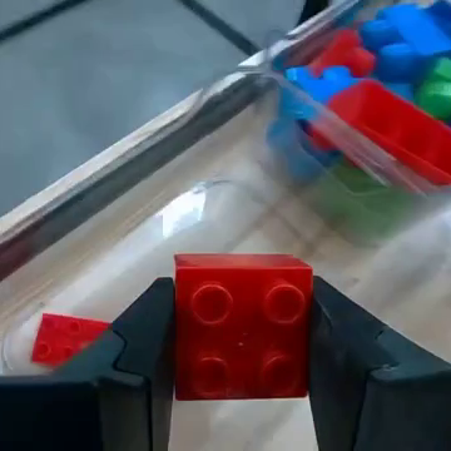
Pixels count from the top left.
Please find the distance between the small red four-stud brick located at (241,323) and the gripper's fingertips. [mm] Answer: approximately 21 millimeters
